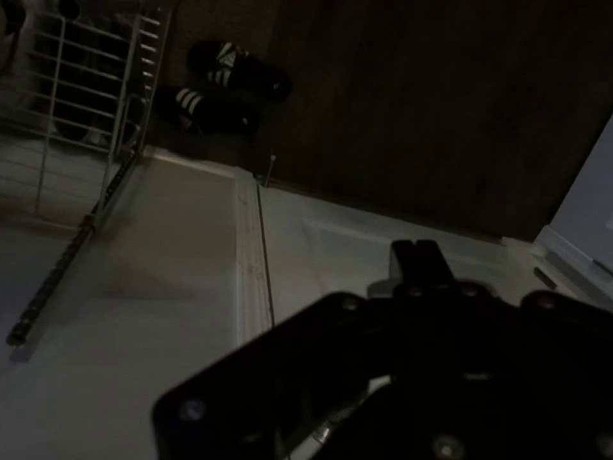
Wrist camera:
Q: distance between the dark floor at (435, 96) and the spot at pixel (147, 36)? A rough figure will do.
83 cm
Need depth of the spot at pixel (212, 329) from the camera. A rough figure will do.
75 cm
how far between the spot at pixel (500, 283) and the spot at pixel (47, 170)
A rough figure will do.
118 cm
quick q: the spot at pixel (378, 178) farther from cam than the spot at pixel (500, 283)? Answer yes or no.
yes
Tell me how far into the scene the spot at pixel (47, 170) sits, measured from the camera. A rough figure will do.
107 cm
